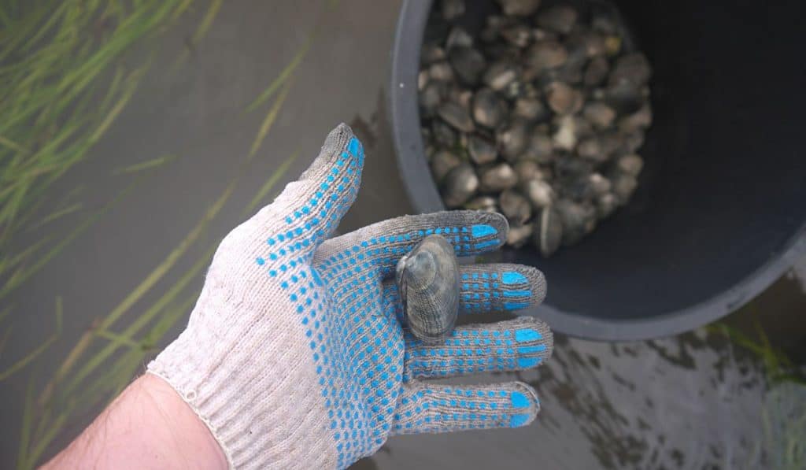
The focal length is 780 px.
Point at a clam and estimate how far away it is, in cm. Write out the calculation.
Location: (430, 289)
Endpoints: (429, 235), (431, 343)
Apparent span = √((431 − 429)² + (343 − 235)²) = 108 px
Real span ≈ 5.0 cm
Depth = focal length × real span ÷ apparent span = 780 × 5.0 ÷ 108 = 36.1 cm
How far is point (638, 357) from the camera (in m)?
0.489
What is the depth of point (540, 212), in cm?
47.6
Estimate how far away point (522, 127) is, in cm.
48.3
